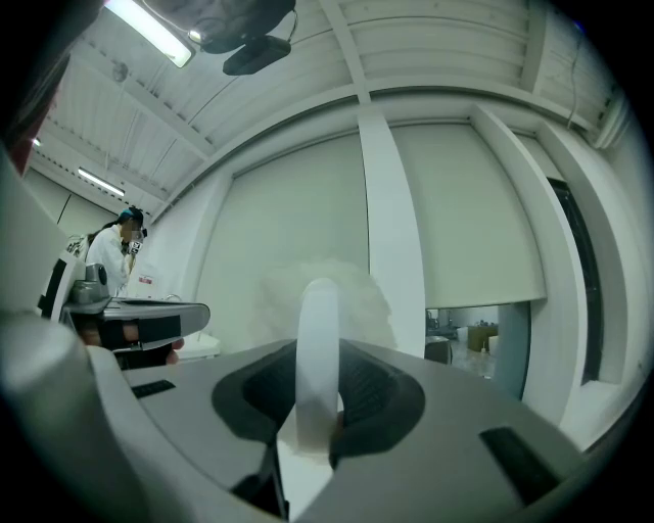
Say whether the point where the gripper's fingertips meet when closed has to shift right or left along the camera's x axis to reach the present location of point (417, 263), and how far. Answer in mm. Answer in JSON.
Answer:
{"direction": "right", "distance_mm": 393}

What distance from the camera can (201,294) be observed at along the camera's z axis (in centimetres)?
125.7

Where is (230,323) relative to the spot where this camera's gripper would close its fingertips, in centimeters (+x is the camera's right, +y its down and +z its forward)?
(-74.3, 42.7, 92.1)

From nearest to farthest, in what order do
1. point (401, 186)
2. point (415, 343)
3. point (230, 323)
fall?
point (415, 343), point (401, 186), point (230, 323)

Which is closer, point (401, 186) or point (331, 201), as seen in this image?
point (401, 186)

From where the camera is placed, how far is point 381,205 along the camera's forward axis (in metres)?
0.747

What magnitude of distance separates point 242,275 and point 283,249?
0.414 meters

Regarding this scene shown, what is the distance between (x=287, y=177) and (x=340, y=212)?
0.744 metres

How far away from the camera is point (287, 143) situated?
132.3 cm

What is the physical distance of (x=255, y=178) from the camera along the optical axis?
1546mm

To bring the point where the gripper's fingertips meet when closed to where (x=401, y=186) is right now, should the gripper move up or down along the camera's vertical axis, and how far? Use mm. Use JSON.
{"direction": "up", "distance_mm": 456}

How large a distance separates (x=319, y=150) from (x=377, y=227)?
1.153m

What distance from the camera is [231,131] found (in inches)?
51.87

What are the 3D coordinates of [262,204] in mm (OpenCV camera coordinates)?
(-613, -525, 1331)

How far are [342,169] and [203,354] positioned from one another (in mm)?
1605

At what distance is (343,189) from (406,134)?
84.0 cm

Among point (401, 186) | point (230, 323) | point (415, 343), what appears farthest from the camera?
point (230, 323)

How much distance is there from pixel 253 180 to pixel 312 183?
835mm

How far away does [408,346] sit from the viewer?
20.43 inches

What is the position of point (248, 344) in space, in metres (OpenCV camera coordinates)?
(-0.540, 0.573, 0.913)

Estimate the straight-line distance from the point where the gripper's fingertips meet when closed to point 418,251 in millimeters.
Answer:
664

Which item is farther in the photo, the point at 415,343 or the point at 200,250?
the point at 200,250

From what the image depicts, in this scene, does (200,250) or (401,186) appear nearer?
(401,186)

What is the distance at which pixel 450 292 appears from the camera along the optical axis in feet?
2.194

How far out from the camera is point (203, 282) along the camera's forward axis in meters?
1.302

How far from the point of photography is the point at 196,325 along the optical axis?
129 millimetres

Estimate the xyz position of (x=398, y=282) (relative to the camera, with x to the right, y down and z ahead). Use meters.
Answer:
(0.296, 0.091, 0.616)
